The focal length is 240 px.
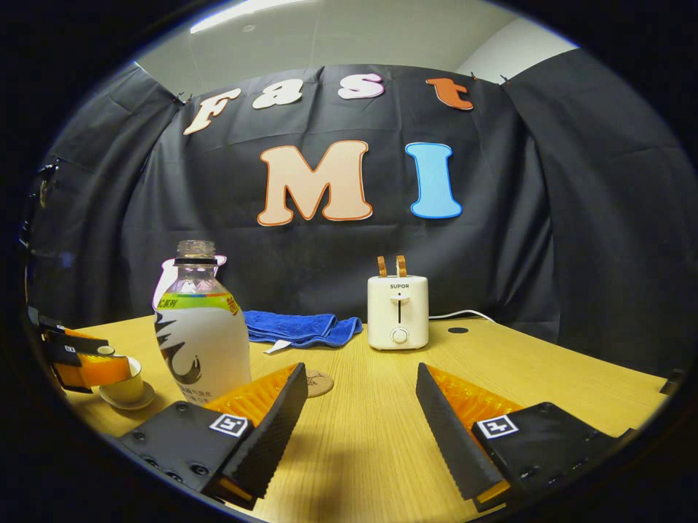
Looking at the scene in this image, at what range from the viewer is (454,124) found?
678mm

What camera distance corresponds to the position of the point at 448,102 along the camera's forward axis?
680 mm

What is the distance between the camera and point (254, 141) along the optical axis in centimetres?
75.4

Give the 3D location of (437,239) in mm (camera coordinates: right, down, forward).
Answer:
(282, -82, 704)

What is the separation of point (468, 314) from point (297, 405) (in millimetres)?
734

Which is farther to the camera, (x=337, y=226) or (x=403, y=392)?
(x=337, y=226)

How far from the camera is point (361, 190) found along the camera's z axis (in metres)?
0.720

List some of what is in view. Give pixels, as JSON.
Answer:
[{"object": "cup", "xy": [131, 391]}, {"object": "water bottle", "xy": [200, 330]}]

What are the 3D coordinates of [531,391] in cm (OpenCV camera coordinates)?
(25.5, 21.1, 20.0)

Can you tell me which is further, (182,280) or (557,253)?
(557,253)

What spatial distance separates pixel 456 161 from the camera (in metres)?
0.682

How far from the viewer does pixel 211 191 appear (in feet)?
2.611

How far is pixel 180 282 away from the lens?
12.7 cm

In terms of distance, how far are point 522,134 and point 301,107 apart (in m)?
0.916

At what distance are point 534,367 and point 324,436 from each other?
36.2cm

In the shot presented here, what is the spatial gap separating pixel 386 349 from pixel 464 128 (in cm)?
90.4

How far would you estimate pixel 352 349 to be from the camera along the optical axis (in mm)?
484

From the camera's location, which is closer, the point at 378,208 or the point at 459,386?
the point at 459,386
